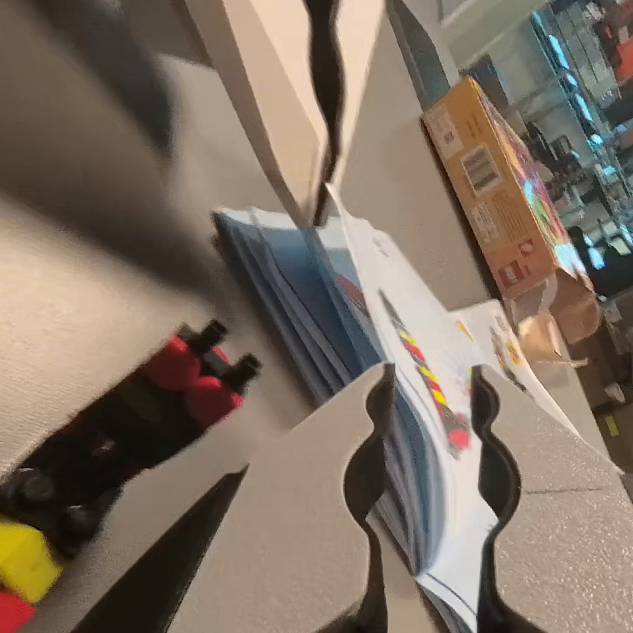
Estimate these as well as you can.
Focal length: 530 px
What's the distance to the spot at (630, 383) from the camera position? Roughly is fine. Say it as you would aloud. -> Two hundred thirty-nine centimetres.
please estimate depth for the spot at (599, 584)
Roughly is fine. Say it as you would aloud. -> Six centimetres.
Guess how far the spot at (192, 629) is from the lens. Roughly is fine. Say it as you would aloud. -> Seven centimetres.
Quick one: depth of the spot at (457, 144)? Roughly is fine. Say it as you would aloud. -> Forty centimetres.
